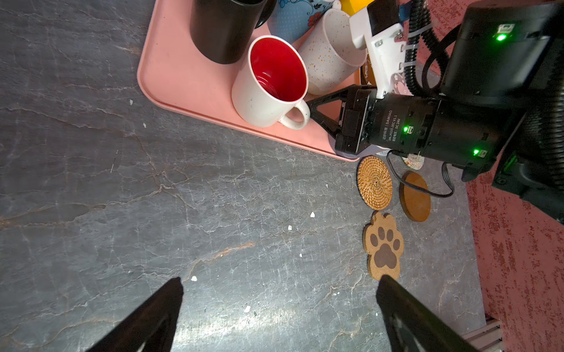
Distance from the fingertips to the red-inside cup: 0.278 meters.
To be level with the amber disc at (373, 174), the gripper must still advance 0.312 meters.
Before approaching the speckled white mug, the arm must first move 0.079 meters to the right and 0.100 meters up.
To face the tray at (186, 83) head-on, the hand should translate 0.123 meters to the left and 0.070 meters up.
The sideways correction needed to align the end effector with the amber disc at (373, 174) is 0.201 meters to the right.
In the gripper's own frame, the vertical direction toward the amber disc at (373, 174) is down.
